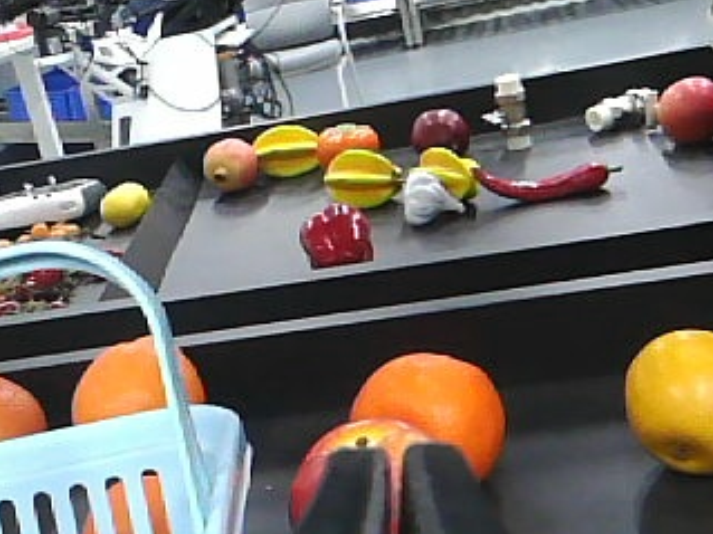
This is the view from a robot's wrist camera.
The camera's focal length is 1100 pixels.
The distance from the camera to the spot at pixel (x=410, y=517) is 10.1 cm.
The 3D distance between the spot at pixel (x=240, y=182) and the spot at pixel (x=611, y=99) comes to 52.3 cm.
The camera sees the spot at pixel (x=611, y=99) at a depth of 147.1 cm.
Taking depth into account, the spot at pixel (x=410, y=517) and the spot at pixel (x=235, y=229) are 131.9 cm apart.
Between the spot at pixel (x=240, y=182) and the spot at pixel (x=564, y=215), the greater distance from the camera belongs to the spot at pixel (x=240, y=182).
